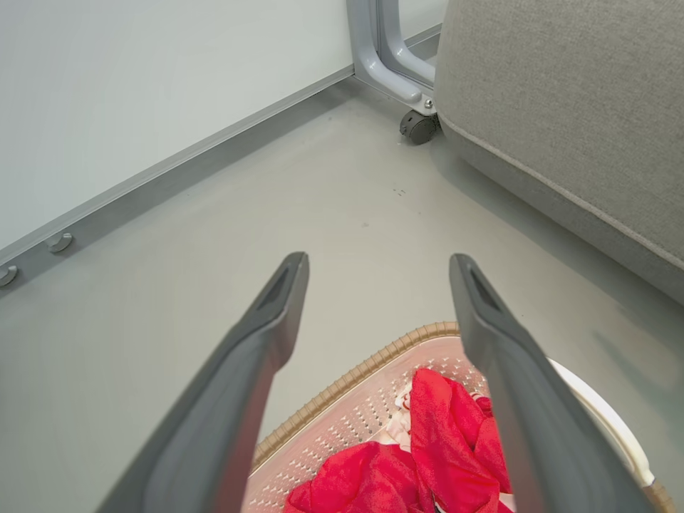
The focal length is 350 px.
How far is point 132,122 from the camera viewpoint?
1.501ft

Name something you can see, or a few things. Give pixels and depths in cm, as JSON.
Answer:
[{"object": "small caster", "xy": [419, 127], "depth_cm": 55.4}]

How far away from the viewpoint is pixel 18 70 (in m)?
0.36

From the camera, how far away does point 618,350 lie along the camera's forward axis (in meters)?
0.36

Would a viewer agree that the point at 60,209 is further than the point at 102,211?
No

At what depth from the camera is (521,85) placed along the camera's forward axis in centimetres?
32.7

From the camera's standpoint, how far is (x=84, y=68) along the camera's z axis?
392mm

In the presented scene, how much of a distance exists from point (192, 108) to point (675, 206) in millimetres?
569

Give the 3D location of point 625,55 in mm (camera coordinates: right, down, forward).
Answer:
(223, -159, 246)

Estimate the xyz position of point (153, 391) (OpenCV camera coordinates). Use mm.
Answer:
(-210, 151, 407)

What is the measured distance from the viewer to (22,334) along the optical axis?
0.47 m

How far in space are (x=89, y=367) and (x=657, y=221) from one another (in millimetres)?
625

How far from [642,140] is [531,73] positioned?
0.12 m

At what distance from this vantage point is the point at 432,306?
0.42 meters

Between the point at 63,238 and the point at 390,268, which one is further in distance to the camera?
the point at 63,238

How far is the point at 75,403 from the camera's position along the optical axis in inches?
16.08

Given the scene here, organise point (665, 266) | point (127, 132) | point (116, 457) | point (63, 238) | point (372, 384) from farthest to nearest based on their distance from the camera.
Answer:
point (63, 238)
point (127, 132)
point (116, 457)
point (665, 266)
point (372, 384)

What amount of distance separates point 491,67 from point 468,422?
344mm
